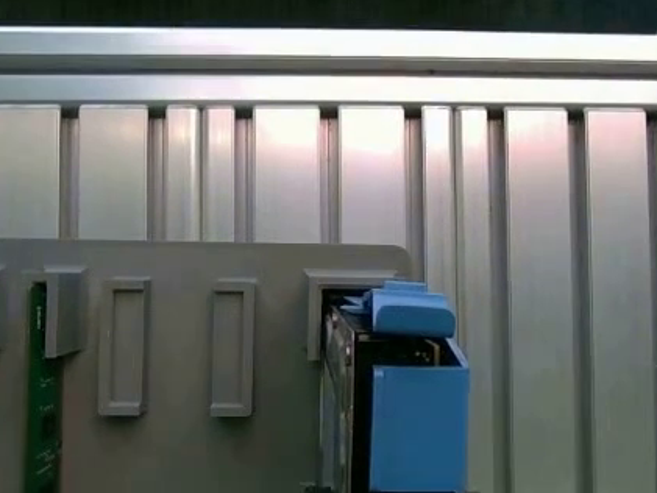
How far does the camera sit from the spot at (497, 173) in mm? A rough figure will do. Number only.
293

Say the depth of the green memory stick @ (38, 415). (in mm) A rough figure will do. Number only.
253

What depth does the camera see the disk @ (395, 415) at in mm? A rough figure will do. Number only.
124

Determine the distance from the spot at (344, 156) to the green memory stick @ (38, 415). (in mm) A rough figure will do. Number only.
171

Is the spot at (203, 10) farther from the camera than the spot at (598, 136), or is it the other way around?
spot at (203, 10)

How far away does the spot at (344, 156) sit from the point where this was shot in mm? A rough figure will do. Number only.
290

What's the distance to the spot at (44, 66) from the camera position in mm? A rough figure will do. Number only.
289

Can you tell me whether the spot at (333, 78) or the spot at (225, 24) is closer to the camera?
spot at (333, 78)

